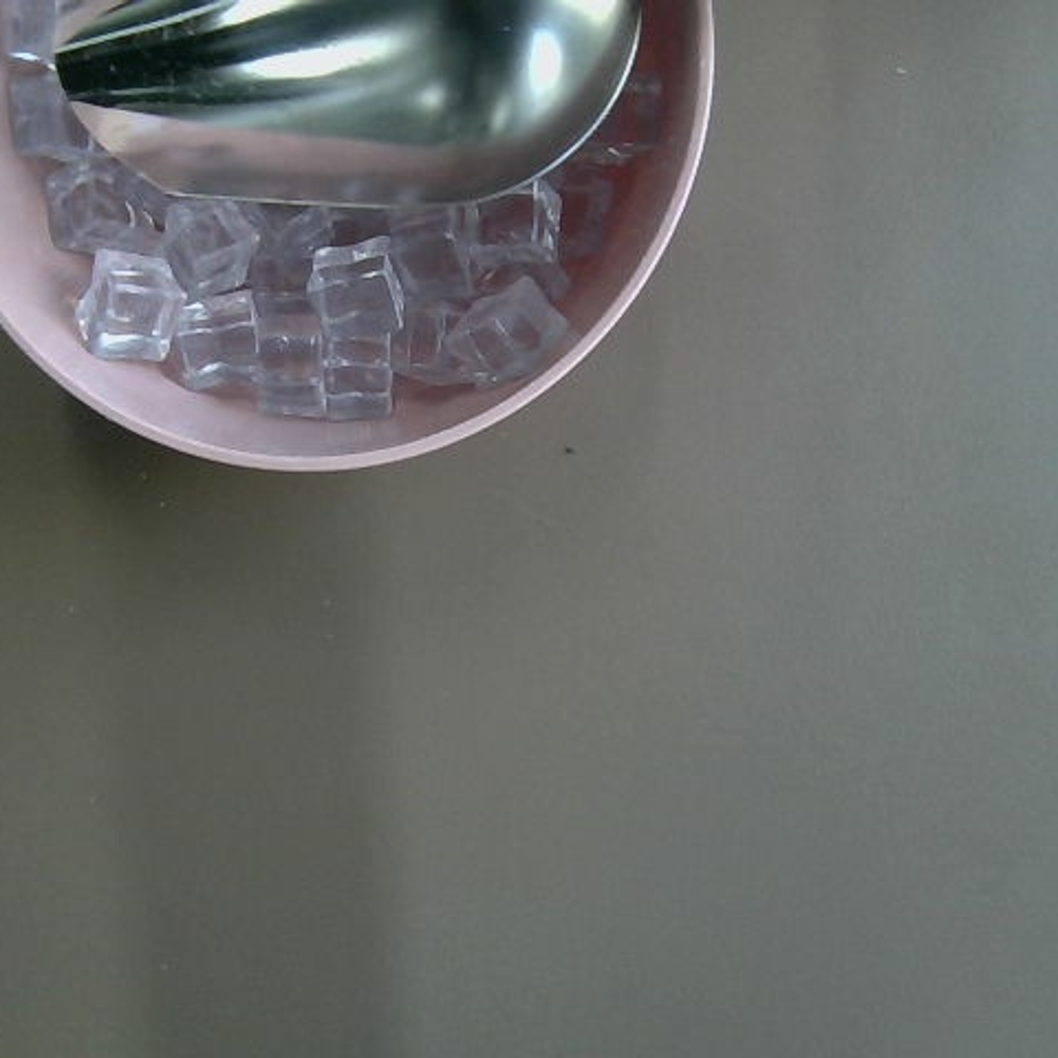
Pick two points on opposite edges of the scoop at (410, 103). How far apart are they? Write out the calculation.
Real span ≈ 13.9 cm
Edges: (73, 103), (611, 103)
Apparent span = 611 - 73 = 538 px
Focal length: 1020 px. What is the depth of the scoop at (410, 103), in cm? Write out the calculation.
Distance from the camera = focal length · real span / apparent span = 1020 · 13.9 / 538 = 26.4 cm
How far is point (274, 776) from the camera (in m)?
0.357
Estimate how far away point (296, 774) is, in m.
0.356
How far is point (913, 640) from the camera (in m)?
0.340
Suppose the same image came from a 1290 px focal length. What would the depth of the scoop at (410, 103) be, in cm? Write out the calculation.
Distance from the camera = focal length · real span / apparent span = 1290 · 13.9 / 538 = 33.3 cm
